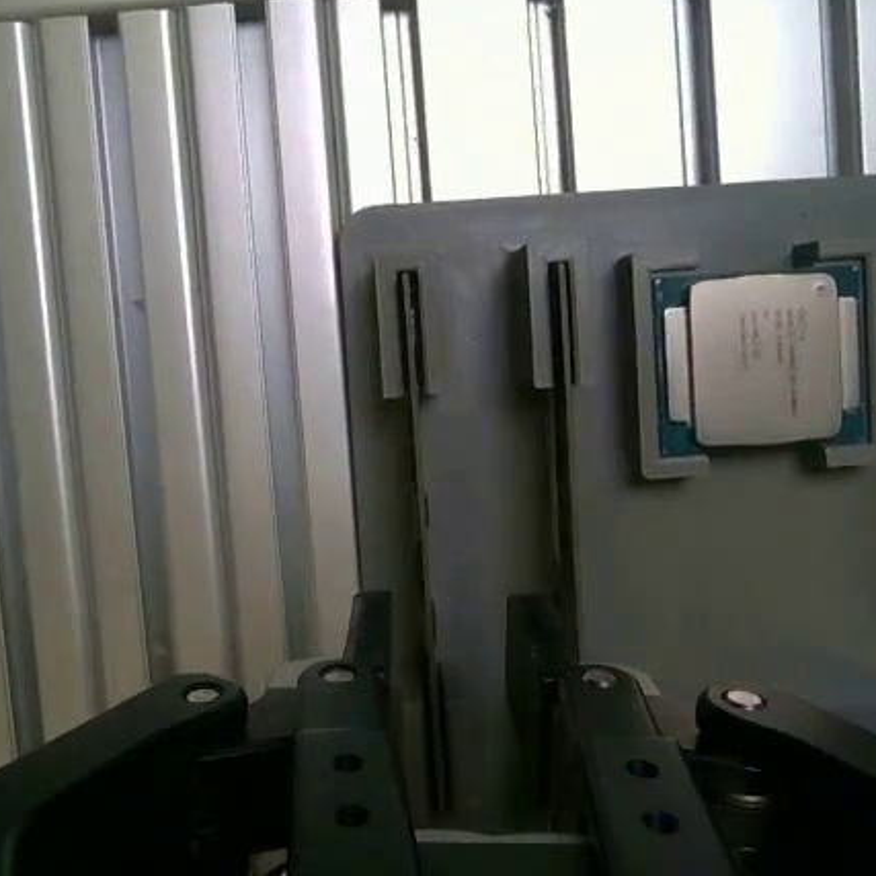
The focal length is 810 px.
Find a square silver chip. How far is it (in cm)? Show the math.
Position in the image: (764, 331)
Edge pixels: (763, 276), (769, 445)
Size in the image = sqrt((769 - 763)**2 + (445 - 276)**2) = 169 px
Real size ~ 4.2 cm
Distance = focal length * real size / size in the image = 810 * 4.2 / 169 = 20.1 cm
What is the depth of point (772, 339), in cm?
20.1
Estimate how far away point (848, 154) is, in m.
0.22
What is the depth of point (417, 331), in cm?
20.1
